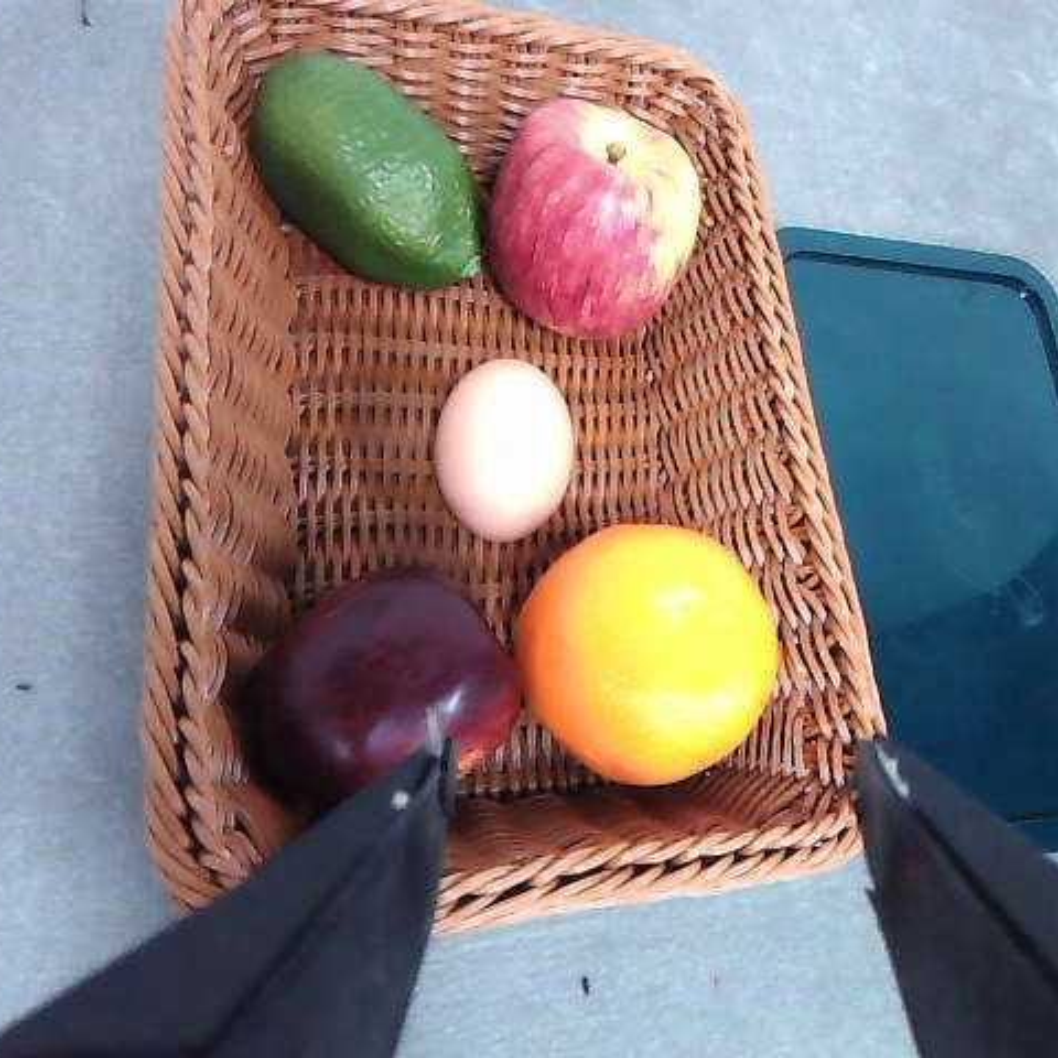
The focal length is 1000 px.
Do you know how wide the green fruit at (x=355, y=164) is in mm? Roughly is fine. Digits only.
55

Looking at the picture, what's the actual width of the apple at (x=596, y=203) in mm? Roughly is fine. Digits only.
66

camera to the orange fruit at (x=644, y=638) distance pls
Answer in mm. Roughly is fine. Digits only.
276

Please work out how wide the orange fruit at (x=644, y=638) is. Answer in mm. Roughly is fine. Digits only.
73

